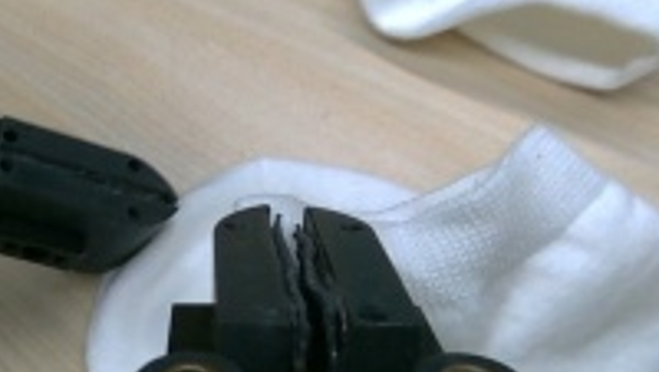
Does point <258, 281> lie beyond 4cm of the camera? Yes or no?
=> yes
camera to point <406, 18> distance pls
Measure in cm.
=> 19.1cm
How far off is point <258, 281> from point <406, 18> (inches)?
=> 4.9in
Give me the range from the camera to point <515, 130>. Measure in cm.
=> 17.9cm
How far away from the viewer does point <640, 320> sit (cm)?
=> 11.8cm
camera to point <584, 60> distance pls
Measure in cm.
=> 17.8cm
